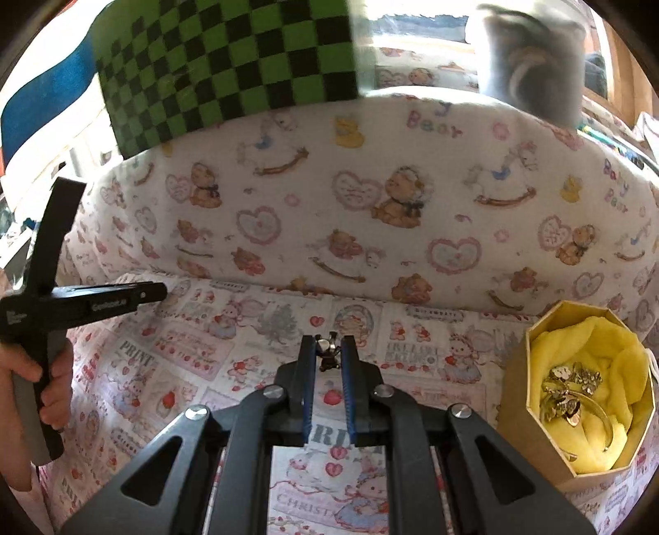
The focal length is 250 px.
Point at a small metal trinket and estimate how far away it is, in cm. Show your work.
Position in the image: (328, 350)
Edge pixels: (325, 338), (331, 369)
Span in pixels = √((331 − 325)² + (369 − 338)²) = 32 px
Physical span ≈ 1.7 cm
Depth = focal length × physical span / span in pixels = 250 × 1.7 / 32 = 13.3 cm
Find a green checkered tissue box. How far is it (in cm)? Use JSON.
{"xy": [246, 73], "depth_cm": 7.9}
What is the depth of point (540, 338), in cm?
11.2
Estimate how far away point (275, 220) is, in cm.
16.2
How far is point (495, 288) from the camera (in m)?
0.15
